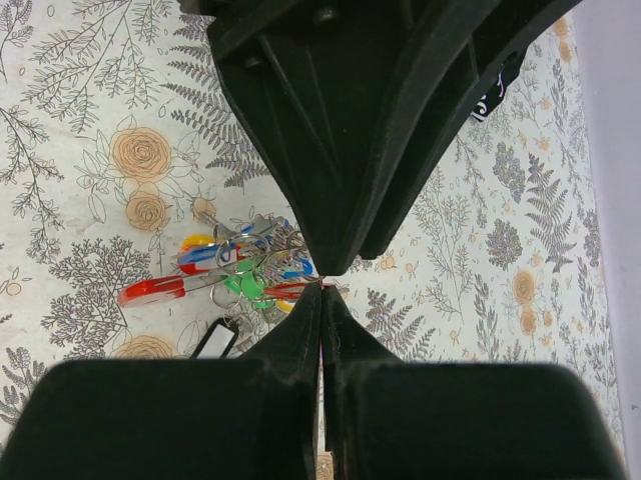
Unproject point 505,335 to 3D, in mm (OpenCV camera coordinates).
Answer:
(204, 103, 438)

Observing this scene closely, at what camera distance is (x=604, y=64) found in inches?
21.88

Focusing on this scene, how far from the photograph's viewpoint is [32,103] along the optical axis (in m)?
0.247

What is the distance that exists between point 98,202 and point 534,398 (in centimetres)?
28.6

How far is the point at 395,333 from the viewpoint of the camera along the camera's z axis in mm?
366

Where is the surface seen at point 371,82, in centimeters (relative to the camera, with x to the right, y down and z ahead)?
(1.2, -4.0, 9.6)

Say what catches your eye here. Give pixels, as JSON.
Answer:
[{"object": "keys", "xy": [240, 268]}]

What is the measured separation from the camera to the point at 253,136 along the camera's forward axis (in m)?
0.125

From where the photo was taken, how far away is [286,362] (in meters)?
0.076

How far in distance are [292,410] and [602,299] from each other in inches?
24.81

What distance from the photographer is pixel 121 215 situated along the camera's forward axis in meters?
0.266

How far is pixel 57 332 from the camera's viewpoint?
0.243 m

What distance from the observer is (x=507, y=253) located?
452mm

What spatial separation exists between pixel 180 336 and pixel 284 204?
12.9cm

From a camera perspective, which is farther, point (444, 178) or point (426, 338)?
point (444, 178)

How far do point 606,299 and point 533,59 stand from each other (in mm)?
347

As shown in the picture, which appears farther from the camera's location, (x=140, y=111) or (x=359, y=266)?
(x=359, y=266)

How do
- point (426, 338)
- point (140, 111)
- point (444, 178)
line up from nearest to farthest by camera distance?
point (140, 111)
point (426, 338)
point (444, 178)
